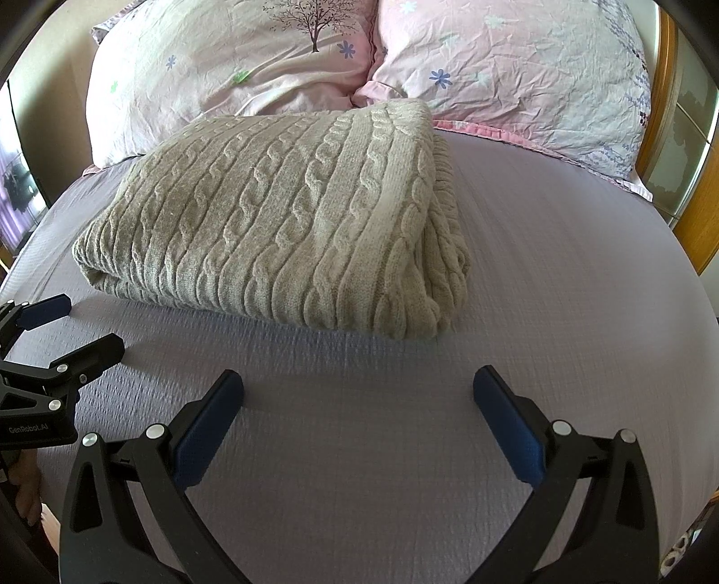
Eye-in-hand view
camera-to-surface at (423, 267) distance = 0.12m
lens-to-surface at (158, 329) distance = 0.13m
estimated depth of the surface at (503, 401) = 0.08m
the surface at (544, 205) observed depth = 0.21m
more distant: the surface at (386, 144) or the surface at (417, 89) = The surface at (417, 89)
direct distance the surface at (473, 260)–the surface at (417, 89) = 0.24m
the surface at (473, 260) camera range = 0.16m
